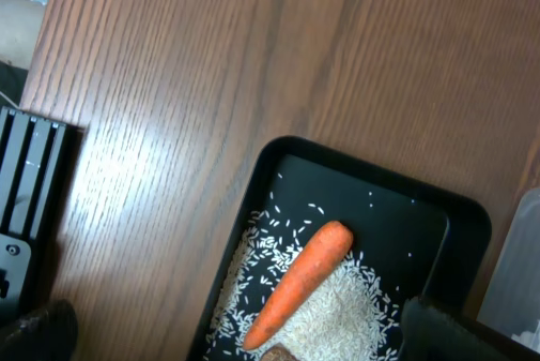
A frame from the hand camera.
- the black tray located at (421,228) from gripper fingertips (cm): 25.7
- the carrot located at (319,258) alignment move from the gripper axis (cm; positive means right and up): 6.4, -9.6
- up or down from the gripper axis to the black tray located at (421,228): down
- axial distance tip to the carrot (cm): 15.6
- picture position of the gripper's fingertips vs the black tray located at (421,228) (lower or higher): lower
